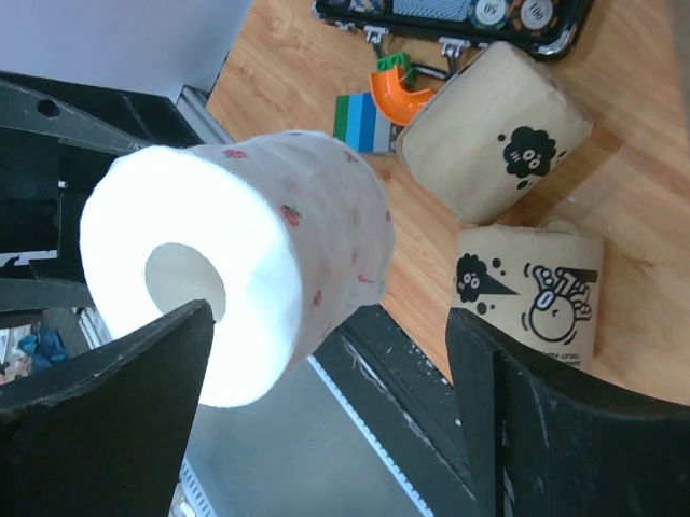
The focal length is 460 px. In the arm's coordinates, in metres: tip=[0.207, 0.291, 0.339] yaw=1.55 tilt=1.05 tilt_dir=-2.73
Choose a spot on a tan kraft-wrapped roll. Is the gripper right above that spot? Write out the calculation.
Tan kraft-wrapped roll: pixel (500, 124)
Spot straight below the gripper: (529, 286)
Error right in the image ≈ -0.017 m
Error up in the image ≈ 0.120 m
Image right, in the arm's axes = (cos(yaw), sin(yaw)) = (cos(1.55), sin(1.55)) = (0.021, 1.000)
Image up, in the arm's axes = (-sin(yaw), cos(yaw)) = (-1.000, 0.021)
Move = error right × image right + error up × image up = -0.017 × (0.021, 1.000) + 0.120 × (-1.000, 0.021) = (-0.120, -0.014) m
Target = tip + move = (0.207, 0.291) + (-0.120, -0.014) = (0.087, 0.277) m
Distance to move = √((-0.120)² + (-0.014)²) = 0.121 m
Lined up (within 0.02 m)? 0.121 ≥ 0.02, so no
